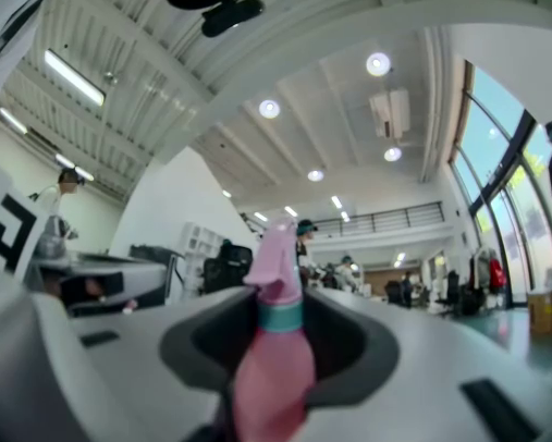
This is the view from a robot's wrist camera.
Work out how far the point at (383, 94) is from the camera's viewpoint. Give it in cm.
The point at (383, 94) sits about 305.1 centimeters away.

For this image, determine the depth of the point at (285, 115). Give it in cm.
It's roughly 531.7 centimeters from the lens.

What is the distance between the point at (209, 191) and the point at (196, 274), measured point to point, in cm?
About 217.8 centimeters apart.

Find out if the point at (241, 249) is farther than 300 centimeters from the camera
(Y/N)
N

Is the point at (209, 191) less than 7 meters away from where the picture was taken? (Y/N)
Y

